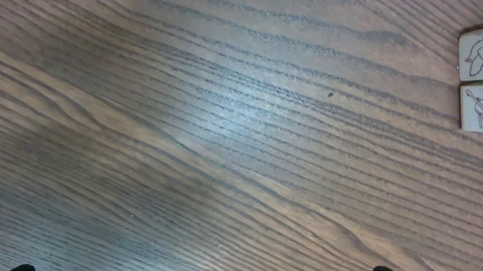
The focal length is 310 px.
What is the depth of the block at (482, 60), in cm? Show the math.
Physical size ≈ 2.9 cm
Endpoints: (482, 29), (482, 79)
Apparent size = 79 − 29 = 50 px
Depth = focal length × physical size / apparent size = 310 × 2.9 / 50 = 18.0 cm
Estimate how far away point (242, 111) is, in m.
0.192
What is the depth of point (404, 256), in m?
0.231
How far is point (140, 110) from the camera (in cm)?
18.4
